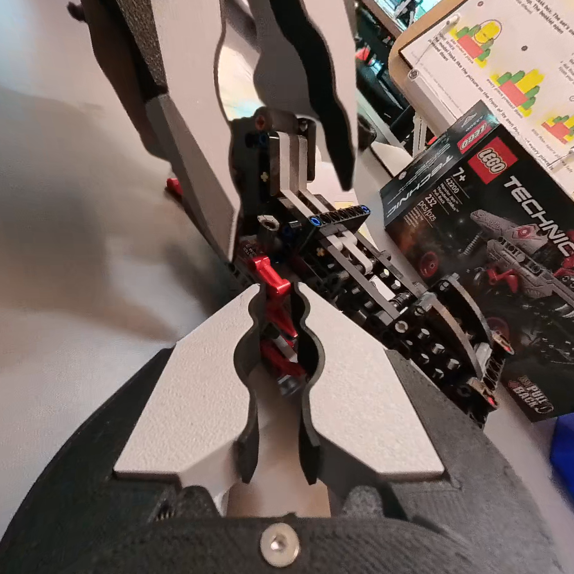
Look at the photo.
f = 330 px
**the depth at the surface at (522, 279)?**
325 mm

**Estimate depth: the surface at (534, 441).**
322 mm

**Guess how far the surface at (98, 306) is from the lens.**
151 mm

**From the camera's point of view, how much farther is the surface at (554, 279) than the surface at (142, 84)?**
198 mm

